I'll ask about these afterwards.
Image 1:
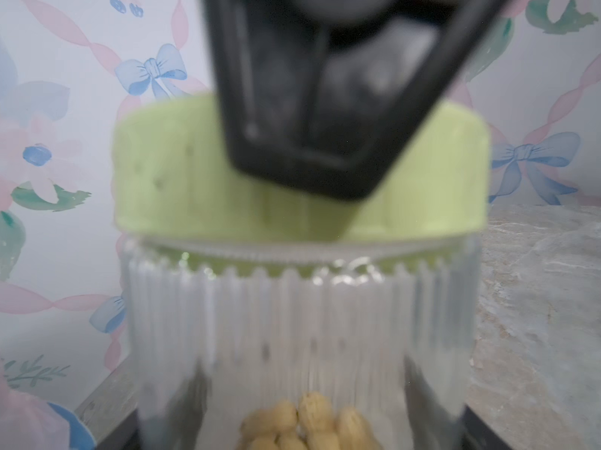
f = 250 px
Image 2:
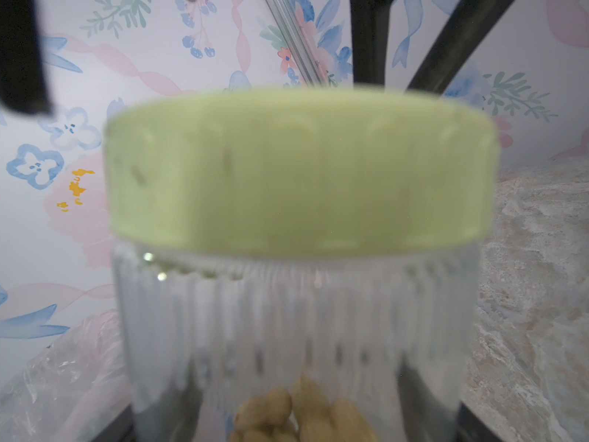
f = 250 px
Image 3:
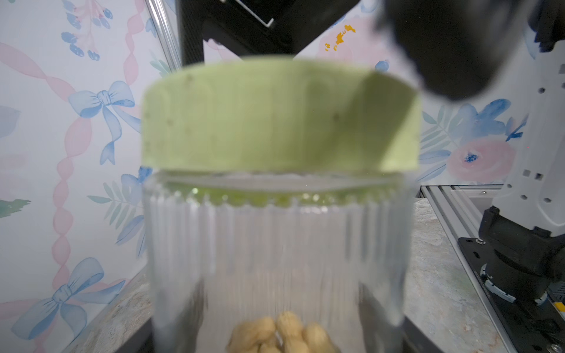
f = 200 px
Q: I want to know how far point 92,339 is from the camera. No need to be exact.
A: 15 inches
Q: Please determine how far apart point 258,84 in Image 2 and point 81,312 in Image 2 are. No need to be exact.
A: 22 inches
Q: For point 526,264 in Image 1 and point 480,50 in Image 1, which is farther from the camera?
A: Point 480,50 in Image 1
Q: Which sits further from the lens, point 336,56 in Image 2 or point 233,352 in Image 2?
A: Point 336,56 in Image 2
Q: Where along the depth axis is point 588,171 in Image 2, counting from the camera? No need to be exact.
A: 15 inches
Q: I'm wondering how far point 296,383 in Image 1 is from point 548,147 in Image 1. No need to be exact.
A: 24 inches
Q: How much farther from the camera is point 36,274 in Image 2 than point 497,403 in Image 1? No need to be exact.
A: 5 inches
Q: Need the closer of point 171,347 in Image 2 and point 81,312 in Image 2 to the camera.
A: Point 171,347 in Image 2
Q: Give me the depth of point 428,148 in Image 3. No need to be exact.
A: 21 inches
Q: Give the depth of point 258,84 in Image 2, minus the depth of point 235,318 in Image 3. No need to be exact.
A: 21 inches
